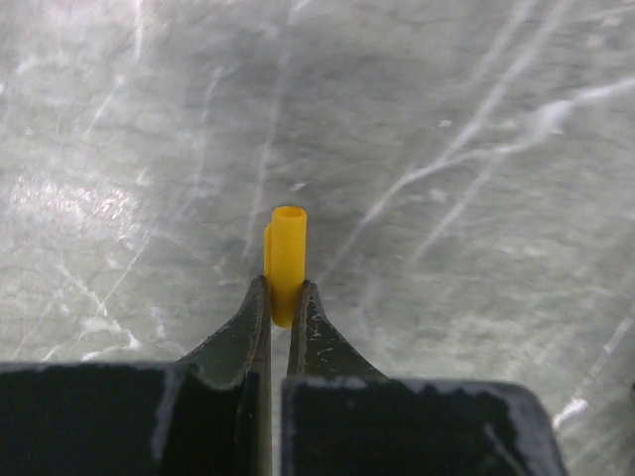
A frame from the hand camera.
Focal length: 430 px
> The spot at pixel (180, 178) is less than 7 cm from camera, true? Write 1 for yes and 0 for no.
0
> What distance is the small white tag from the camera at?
No small white tag in this image
> Point to a small yellow marker cap, then give the depth in cm.
(286, 253), 13.7 cm
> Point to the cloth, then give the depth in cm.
No cloth in view
